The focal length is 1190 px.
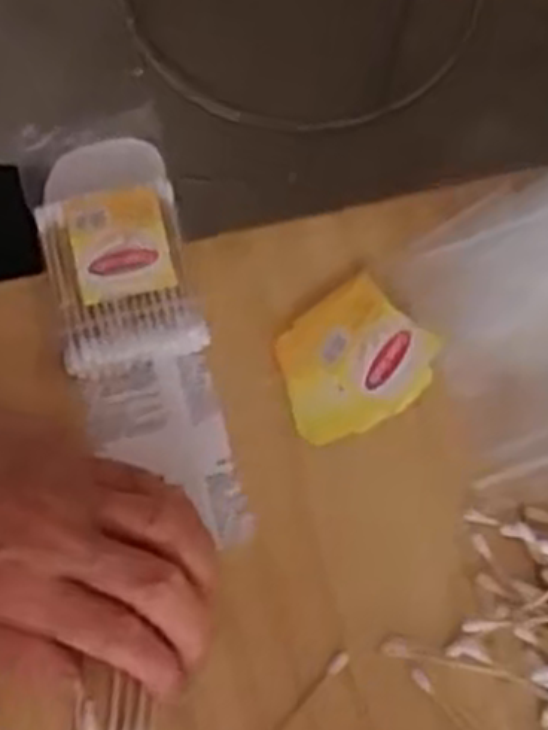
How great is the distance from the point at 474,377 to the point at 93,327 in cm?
15.3

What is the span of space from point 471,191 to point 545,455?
11.2cm

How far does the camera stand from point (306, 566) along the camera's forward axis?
0.472m

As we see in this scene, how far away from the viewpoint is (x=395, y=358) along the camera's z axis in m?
0.486

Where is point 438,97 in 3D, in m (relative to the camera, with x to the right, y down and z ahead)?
(0.155, -0.251, 1.112)

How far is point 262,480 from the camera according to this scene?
47.9 centimetres

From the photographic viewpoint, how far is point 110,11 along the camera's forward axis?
1017 mm

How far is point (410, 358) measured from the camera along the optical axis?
0.485 m

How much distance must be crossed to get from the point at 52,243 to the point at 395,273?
14.3 centimetres

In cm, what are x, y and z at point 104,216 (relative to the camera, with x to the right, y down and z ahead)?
(-6.8, -6.0, 47.8)

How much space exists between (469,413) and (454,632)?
83mm

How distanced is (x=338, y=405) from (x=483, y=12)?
27.61 inches

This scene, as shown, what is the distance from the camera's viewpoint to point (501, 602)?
47.2cm

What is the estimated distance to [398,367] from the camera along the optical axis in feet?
1.590

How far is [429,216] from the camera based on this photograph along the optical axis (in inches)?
19.59

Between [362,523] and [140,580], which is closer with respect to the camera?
[140,580]

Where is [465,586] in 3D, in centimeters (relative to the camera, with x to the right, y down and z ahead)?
(7.3, 8.3, 47.4)

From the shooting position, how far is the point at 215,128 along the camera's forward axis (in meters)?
1.051

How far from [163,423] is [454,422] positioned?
116 mm
